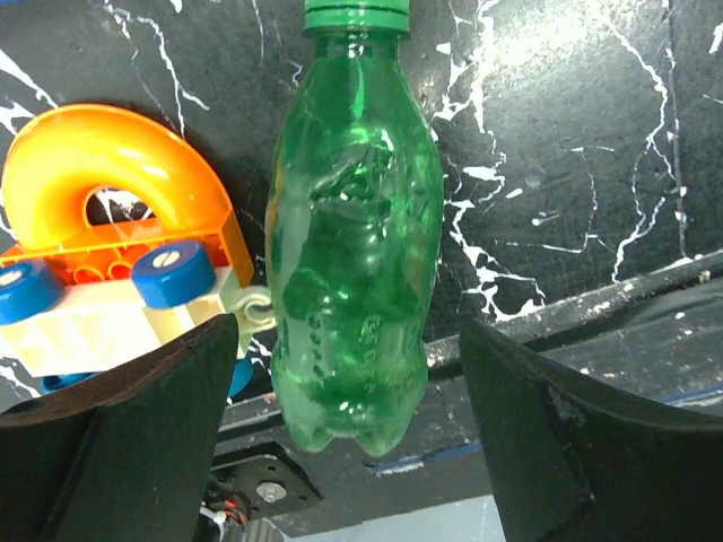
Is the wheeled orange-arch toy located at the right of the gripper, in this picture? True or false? False.
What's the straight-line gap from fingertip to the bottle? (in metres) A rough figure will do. 0.05
